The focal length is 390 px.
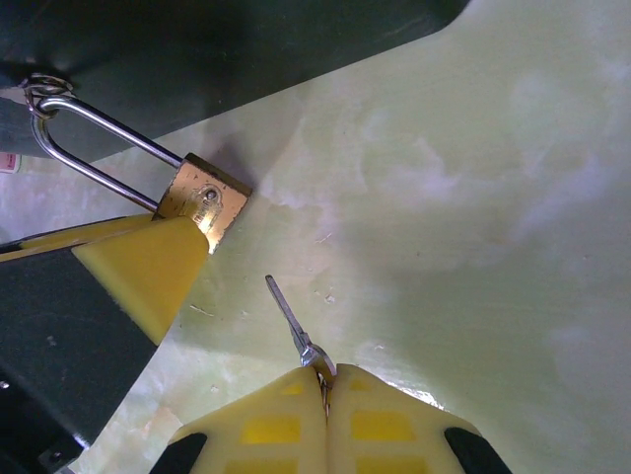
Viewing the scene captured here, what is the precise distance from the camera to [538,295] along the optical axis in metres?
0.086

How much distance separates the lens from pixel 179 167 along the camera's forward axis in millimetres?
130

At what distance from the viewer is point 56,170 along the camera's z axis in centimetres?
27.1

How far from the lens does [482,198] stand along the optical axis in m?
0.093

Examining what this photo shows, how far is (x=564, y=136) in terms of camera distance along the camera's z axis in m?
0.082

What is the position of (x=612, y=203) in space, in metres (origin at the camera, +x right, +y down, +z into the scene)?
(0.060, -0.007, 0.077)

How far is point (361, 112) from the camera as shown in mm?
114

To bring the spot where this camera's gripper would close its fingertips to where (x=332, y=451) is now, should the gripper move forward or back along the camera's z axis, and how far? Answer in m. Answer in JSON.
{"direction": "back", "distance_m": 0.035}

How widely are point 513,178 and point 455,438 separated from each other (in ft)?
0.193

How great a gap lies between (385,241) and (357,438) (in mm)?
59

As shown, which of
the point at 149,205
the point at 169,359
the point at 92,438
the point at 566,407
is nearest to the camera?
the point at 566,407

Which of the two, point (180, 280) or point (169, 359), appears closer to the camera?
point (180, 280)

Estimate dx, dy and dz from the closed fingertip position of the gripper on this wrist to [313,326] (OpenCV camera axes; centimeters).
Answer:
(-0.3, -0.7, 3.4)

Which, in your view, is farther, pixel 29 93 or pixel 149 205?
pixel 149 205

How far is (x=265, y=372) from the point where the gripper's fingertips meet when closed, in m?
0.054

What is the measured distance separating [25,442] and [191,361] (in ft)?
0.222

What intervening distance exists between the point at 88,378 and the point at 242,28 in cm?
10.0

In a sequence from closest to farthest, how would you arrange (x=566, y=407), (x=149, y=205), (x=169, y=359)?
(x=566, y=407) → (x=149, y=205) → (x=169, y=359)

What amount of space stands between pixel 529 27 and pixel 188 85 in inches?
3.86

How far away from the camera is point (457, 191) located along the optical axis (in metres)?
0.097

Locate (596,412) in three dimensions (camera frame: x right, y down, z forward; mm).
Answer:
(58, 36, 79)

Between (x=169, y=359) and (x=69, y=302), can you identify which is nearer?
(x=69, y=302)

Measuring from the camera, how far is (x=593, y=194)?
0.260 feet

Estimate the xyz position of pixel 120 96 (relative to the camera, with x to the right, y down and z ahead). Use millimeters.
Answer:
(-67, -48, 129)

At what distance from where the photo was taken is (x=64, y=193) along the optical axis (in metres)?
0.262

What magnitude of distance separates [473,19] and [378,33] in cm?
2.3

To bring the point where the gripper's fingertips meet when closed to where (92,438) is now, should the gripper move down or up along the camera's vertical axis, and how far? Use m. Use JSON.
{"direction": "down", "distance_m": 0.019}
